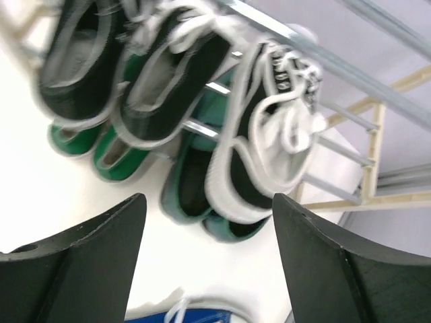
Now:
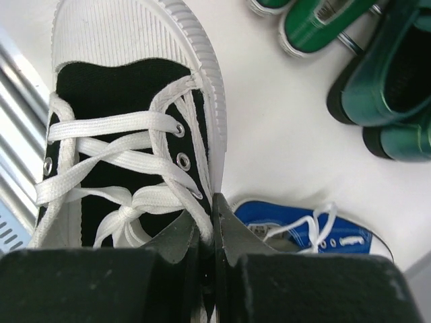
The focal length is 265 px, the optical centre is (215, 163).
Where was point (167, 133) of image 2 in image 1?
out of view
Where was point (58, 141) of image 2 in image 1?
out of view
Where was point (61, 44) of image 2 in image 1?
out of view
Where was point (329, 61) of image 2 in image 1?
[154, 173]
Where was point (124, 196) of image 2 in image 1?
out of view
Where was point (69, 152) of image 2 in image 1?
out of view
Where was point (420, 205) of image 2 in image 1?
[271, 266]
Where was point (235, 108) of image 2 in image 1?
hidden
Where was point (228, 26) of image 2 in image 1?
[52, 169]
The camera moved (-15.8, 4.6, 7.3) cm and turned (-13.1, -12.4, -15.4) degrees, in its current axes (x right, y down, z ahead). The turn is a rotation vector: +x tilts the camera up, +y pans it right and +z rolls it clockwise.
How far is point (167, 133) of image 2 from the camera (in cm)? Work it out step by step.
Same point in image 1: out of view, so can't triangulate
Depth ~ 11.0 cm
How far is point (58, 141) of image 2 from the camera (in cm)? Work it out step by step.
Same point in image 1: out of view, so can't triangulate
Depth ~ 11.8 cm
